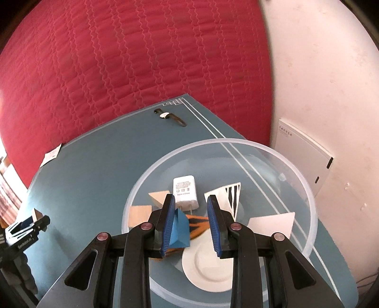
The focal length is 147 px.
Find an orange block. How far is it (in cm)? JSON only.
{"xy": [196, 225], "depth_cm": 13.0}
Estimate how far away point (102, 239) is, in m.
0.062
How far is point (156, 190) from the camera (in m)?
0.199
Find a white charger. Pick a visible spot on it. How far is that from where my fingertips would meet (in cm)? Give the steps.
Where the fingertips would meet: pixel (191, 201), depth ≈ 12.9 cm
White charger: pixel (186, 192), depth ≈ 17.7 cm
Forward = object depth - fingertip depth = 17.7 - 12.9 = 4.8 cm
Right of the fingertips ≈ -0.5 cm
Down from the fingertips ≈ 0.2 cm
Straight-line distance = √(forward² + right² + down²) = √(4.8² + (-0.5)² + 0.2²) = 4.8 cm
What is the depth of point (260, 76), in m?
0.585
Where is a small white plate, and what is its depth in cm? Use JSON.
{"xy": [206, 268], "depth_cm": 10.5}
